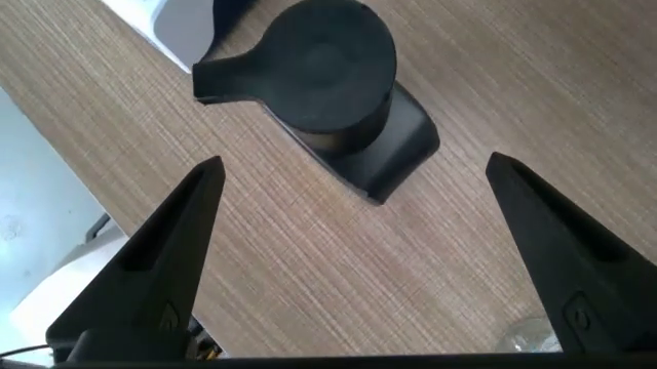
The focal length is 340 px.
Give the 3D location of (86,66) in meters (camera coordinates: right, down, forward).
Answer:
(-0.167, -0.082, 0.229)

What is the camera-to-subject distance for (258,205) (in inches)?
8.25

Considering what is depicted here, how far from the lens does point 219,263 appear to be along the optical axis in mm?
211

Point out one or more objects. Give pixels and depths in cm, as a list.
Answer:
- round cap [334, 62]: 7.0 cm

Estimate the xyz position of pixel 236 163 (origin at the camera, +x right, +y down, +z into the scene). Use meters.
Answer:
(-0.058, -0.013, 0.212)

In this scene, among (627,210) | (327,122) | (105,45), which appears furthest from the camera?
(105,45)

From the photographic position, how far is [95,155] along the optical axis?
8.87 inches

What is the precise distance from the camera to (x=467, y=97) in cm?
19.8

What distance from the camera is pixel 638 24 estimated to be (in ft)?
0.620

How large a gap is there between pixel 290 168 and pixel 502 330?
0.507 feet

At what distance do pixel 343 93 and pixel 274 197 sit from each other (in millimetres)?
146

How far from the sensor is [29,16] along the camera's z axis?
0.779ft

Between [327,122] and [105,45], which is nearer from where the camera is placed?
[327,122]

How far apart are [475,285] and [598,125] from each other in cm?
11.5

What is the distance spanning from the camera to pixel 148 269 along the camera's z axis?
0.080 meters

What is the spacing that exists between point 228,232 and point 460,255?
5.54 inches

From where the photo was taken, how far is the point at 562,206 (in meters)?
0.089

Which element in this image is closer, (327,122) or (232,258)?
(327,122)
